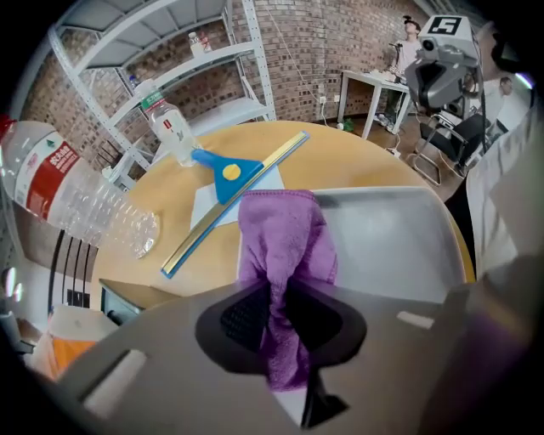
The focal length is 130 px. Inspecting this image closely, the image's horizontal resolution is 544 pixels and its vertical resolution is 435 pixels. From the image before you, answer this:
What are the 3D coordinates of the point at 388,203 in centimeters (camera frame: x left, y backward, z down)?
(-14.2, -12.7, -1.6)

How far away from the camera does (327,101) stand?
3.919 ft

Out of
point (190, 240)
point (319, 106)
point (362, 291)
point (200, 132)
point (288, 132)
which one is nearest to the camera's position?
point (362, 291)

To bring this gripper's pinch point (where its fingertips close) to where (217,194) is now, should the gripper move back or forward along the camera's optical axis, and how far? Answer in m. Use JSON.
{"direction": "forward", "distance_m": 0.063}

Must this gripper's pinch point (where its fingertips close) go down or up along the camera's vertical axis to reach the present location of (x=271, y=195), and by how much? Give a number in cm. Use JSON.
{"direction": "up", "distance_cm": 7.1}

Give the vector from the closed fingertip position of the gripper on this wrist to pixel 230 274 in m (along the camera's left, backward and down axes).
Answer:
(0.058, -0.025, 0.014)

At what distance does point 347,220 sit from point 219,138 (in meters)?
0.347

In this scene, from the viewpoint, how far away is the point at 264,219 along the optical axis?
4.18 inches

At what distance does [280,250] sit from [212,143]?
0.328 meters

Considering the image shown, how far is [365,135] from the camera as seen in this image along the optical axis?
3.863 ft

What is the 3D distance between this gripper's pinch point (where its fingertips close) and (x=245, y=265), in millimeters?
35

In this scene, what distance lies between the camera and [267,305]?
0.292ft

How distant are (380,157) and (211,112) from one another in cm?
125.1

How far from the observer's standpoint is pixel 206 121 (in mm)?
743

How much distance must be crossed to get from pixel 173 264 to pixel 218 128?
2.786 feet

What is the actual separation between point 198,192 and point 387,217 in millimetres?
285

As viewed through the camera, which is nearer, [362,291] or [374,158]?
[362,291]

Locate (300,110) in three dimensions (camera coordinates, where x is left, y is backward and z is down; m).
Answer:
(-0.307, -1.237, -1.241)

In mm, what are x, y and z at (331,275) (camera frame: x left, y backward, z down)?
(-49, -99, 51)

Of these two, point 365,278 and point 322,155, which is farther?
point 322,155

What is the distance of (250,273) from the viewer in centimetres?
9.9

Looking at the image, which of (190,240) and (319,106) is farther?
(319,106)

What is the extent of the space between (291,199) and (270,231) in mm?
32

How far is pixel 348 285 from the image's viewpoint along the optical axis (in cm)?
10.2

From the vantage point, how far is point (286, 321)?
0.309 feet

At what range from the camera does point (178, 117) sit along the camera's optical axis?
6.91 inches

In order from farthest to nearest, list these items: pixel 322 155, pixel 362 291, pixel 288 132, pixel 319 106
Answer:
pixel 319 106 → pixel 288 132 → pixel 322 155 → pixel 362 291
